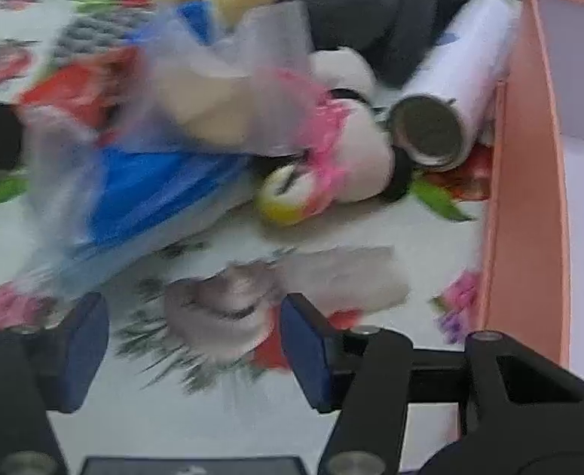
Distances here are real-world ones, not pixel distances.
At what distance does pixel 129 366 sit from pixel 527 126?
22.8 cm

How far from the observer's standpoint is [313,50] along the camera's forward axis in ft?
1.22

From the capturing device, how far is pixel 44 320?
0.27m

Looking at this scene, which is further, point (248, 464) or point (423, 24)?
point (423, 24)

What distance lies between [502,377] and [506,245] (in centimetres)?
17.4

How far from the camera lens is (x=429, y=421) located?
0.24 metres

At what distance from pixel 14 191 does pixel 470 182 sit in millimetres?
306

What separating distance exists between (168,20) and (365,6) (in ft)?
0.55

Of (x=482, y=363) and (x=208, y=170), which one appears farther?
(x=208, y=170)

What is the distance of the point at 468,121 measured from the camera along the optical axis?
334mm

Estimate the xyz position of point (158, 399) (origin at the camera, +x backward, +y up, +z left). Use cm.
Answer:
(-24.9, -7.7, 6.0)

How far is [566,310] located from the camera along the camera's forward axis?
13.7cm

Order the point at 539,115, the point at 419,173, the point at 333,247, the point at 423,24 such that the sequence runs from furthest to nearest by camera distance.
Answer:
1. the point at 423,24
2. the point at 419,173
3. the point at 333,247
4. the point at 539,115

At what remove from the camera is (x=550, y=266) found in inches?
6.39

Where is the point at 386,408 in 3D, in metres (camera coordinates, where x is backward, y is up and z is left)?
(-0.075, -0.024, -0.014)

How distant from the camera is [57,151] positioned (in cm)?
22.8

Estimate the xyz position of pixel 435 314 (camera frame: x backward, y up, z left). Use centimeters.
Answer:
(-28.8, -4.1, -7.7)

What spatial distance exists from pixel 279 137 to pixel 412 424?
16.1 centimetres

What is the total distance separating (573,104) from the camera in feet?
1.23

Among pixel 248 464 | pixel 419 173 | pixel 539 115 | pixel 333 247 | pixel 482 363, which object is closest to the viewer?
pixel 248 464

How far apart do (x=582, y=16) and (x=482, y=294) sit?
209 millimetres

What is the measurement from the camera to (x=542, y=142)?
21.2 centimetres
